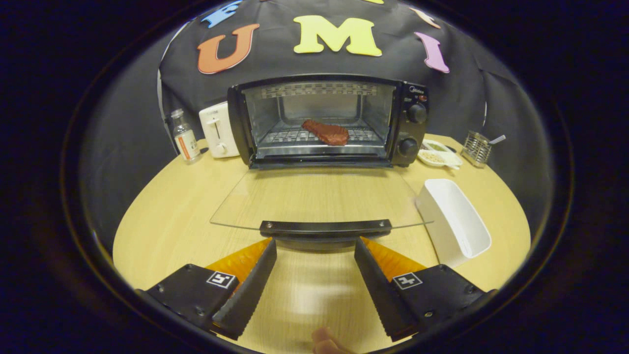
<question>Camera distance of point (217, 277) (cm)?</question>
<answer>Looks like 5.9 cm.</answer>
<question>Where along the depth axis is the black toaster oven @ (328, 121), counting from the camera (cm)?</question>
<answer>Around 44.4 cm.</answer>
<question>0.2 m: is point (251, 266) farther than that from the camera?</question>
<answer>Nope</answer>
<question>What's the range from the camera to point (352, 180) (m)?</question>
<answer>Point (352, 180) sits about 0.279 m away.</answer>
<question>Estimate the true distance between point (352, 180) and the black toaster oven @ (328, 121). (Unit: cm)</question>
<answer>Straight line: 26.2 cm.</answer>
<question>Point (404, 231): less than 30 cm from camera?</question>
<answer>Yep</answer>
